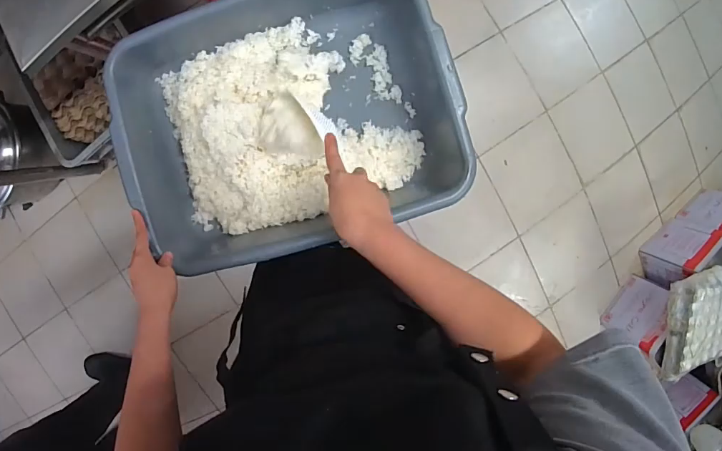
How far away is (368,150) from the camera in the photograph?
2.349ft

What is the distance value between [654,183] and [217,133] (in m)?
1.625

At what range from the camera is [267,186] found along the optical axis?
0.688m

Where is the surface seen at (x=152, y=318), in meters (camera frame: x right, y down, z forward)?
(-0.248, 0.117, 0.481)

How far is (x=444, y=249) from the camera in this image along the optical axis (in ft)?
4.776

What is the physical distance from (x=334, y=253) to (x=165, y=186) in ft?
0.979

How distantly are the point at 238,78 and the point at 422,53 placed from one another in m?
0.293

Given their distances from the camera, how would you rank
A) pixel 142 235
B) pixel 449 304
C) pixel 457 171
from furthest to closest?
pixel 457 171
pixel 142 235
pixel 449 304

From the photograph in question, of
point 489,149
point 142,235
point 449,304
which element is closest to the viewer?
point 449,304

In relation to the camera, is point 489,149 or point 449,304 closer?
point 449,304

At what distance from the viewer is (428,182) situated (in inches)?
28.26

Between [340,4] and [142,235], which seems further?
[340,4]

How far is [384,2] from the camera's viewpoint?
0.631 m

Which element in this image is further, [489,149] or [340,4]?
[489,149]

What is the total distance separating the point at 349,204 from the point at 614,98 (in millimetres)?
1373

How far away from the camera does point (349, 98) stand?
72.1 cm

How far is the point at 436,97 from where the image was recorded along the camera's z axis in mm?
652

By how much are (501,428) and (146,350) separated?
0.402 m

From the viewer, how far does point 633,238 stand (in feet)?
4.876

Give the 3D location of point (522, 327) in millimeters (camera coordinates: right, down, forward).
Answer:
(151, 94, 380)

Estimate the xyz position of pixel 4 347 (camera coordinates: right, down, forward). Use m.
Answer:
(-1.485, 0.560, 1.359)

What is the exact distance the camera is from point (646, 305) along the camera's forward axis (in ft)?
4.480

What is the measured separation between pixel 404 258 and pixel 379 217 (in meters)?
0.067
